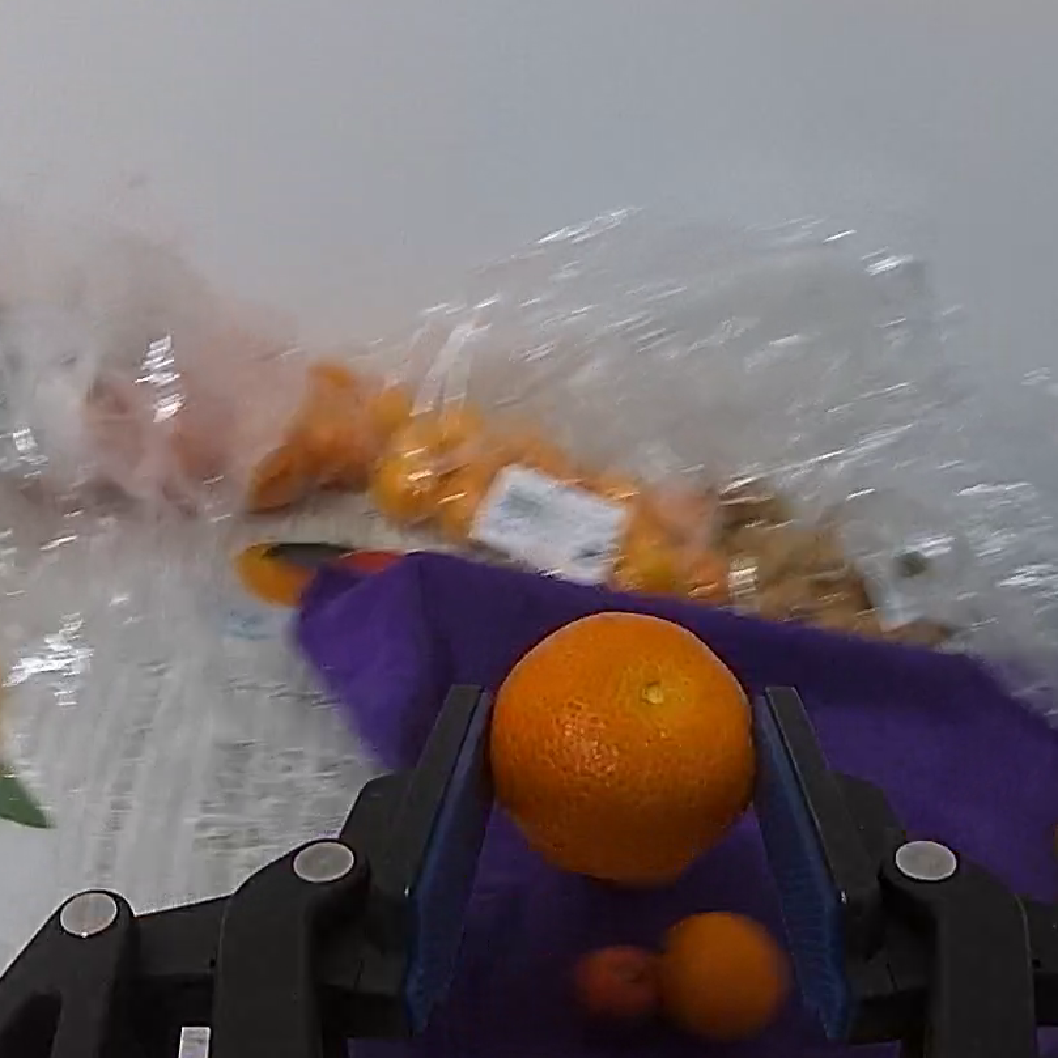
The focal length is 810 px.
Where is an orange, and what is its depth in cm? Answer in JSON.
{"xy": [623, 761], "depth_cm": 10.1}
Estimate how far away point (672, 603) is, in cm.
30.4
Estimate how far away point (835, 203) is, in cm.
42.4
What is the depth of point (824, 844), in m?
0.079
